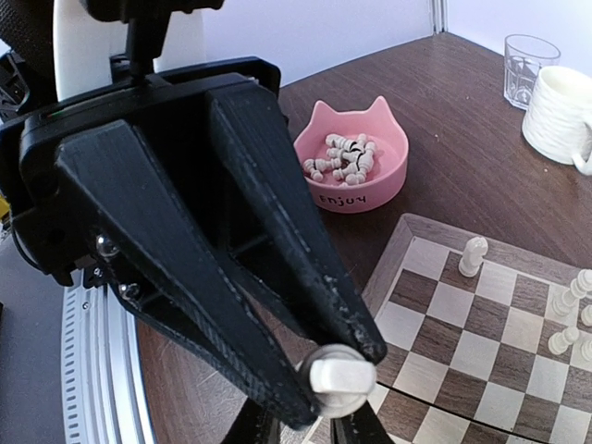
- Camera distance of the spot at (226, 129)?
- 2.9 in or so.
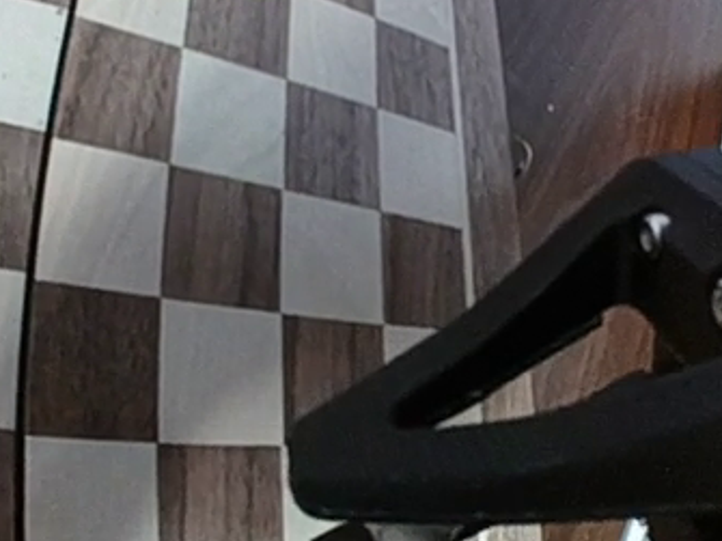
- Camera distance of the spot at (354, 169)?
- 7.5 in or so.
